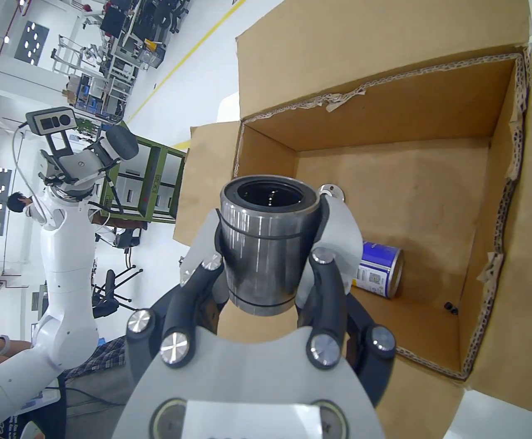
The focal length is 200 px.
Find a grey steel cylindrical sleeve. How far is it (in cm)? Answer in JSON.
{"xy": [267, 244], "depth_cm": 9.0}
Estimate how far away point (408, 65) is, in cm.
14.9
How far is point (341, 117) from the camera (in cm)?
24.4
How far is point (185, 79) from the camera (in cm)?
268.3
